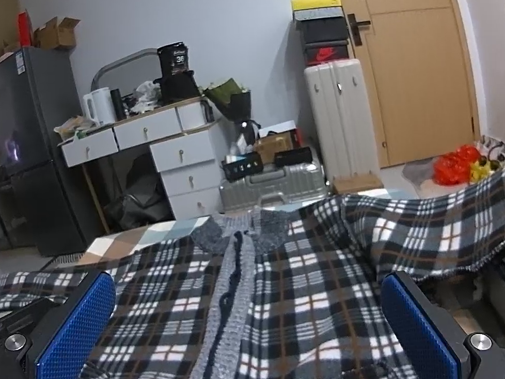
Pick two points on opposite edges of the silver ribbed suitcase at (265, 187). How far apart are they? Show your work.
Actual size ≈ 46.2 cm
Endpoints: (221, 197), (324, 175)
Size in pixels = √((324 − 221)² + (197 − 175)²) = 105 px
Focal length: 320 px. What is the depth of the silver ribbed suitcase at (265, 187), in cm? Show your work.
Depth = focal length × actual size ÷ size in pixels = 320 × 46.2 ÷ 105 = 140.8 cm
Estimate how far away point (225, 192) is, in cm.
141.6
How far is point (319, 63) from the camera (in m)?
1.509
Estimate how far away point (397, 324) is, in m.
0.097
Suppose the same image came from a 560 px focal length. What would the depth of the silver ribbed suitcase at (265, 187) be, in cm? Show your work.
Depth = focal length × actual size ÷ size in pixels = 560 × 46.2 ÷ 105 = 246.4 cm
